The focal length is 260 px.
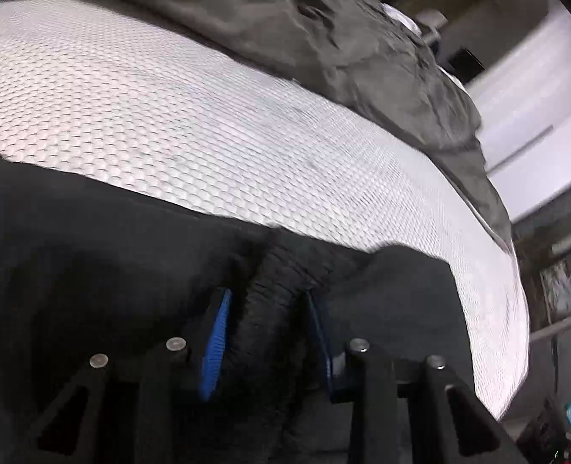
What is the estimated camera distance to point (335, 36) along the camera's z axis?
314mm

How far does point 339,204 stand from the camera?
24.3cm

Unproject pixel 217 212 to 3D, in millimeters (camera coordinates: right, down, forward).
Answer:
(-43, -12, 162)

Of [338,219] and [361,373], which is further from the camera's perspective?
[338,219]

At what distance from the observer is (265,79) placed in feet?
0.966

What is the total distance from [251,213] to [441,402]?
154 millimetres

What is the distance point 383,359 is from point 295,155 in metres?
0.206

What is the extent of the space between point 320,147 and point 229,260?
190 millimetres

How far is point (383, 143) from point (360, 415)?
1.350 feet

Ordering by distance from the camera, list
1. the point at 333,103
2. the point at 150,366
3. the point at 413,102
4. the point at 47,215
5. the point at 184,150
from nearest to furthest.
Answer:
the point at 150,366 < the point at 47,215 < the point at 184,150 < the point at 333,103 < the point at 413,102

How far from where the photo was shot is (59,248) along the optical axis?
88 mm

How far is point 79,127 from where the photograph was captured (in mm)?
127

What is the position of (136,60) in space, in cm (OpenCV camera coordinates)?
(-14.6, -17.4, 19.0)

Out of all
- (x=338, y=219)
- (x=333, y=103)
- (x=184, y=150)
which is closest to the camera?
(x=184, y=150)

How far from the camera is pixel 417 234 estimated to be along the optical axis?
31.8 cm

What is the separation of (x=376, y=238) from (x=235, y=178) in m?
0.150

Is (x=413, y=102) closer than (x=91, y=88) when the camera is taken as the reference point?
No

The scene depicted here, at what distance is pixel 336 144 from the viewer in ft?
0.983

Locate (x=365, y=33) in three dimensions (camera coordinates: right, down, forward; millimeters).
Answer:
(149, -352, 352)

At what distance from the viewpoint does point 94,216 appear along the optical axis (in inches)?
4.14

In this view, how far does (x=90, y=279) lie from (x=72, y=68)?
0.201 metres

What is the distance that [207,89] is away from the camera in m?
0.225

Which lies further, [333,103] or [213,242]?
[333,103]
